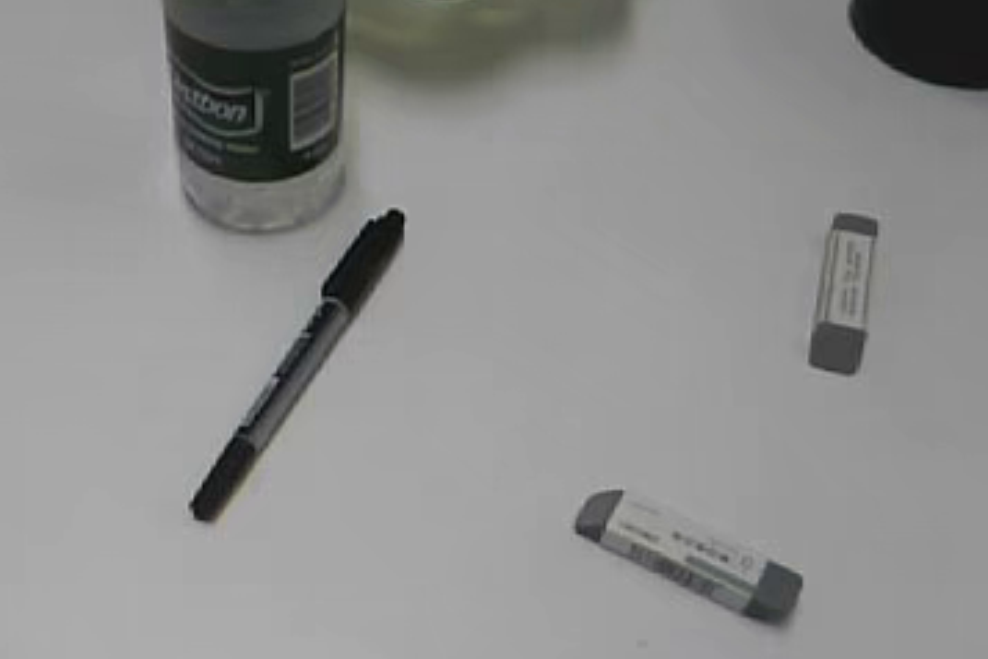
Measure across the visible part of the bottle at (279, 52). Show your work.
Real span ≈ 5.3 cm
Opposite edges: (170, 52), (341, 52)
Span in pixels = 341 - 170 = 171 px
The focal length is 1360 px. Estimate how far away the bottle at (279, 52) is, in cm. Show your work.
Distance = focal length * real span / span in pixels = 1360 * 5.3 / 171 = 42.2 cm
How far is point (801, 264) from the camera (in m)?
0.474
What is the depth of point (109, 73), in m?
0.528
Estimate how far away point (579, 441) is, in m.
0.427
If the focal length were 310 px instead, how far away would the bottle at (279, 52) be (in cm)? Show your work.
Distance = focal length * real span / span in pixels = 310 * 5.3 / 171 = 9.6 cm
